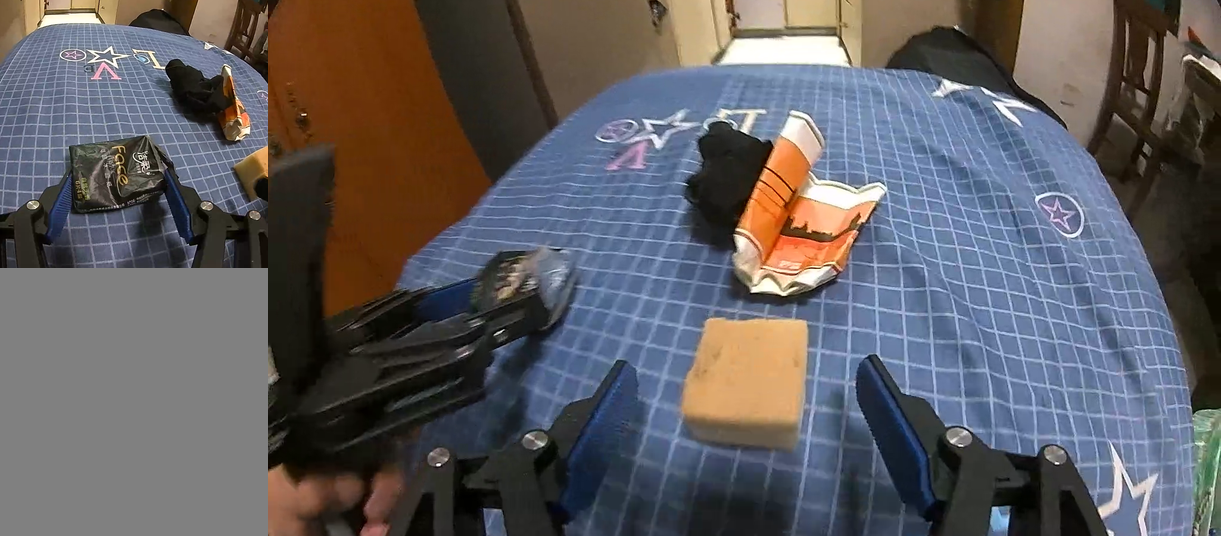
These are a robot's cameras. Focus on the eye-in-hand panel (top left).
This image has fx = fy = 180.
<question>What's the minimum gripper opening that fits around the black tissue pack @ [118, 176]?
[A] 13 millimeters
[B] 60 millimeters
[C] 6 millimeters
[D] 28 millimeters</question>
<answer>B</answer>
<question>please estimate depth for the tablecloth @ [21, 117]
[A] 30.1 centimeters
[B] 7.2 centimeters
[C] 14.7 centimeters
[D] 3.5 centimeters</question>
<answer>C</answer>
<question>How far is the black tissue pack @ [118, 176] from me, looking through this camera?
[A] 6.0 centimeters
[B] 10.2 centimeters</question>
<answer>B</answer>
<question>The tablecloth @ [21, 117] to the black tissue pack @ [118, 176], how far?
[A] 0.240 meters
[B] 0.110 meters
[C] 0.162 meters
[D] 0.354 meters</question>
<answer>B</answer>
